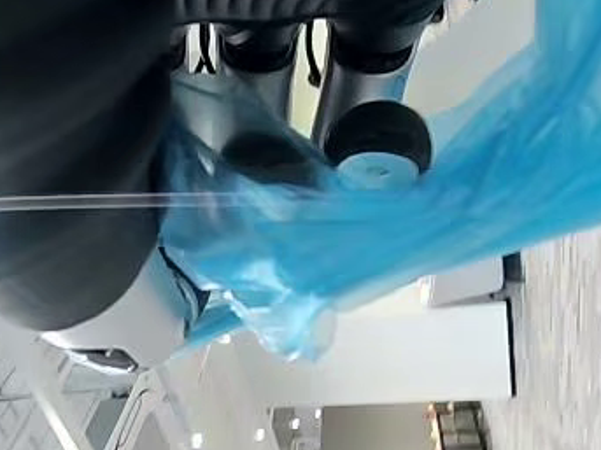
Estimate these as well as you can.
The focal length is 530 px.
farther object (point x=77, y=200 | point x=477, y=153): Point x=477, y=153
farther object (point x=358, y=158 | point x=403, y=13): Point x=358, y=158
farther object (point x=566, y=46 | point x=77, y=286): Point x=566, y=46
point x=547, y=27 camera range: 0.123 metres
